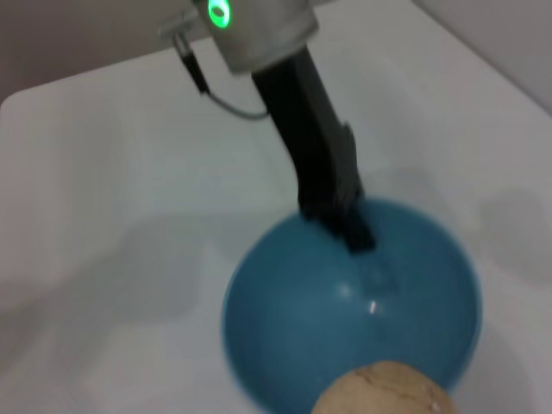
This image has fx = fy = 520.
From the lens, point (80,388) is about 15.8 inches away.
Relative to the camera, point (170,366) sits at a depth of 15.9 inches.
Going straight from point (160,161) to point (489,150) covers 13.6 inches.
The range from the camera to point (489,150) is 20.8 inches.
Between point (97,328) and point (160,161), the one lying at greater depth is point (160,161).
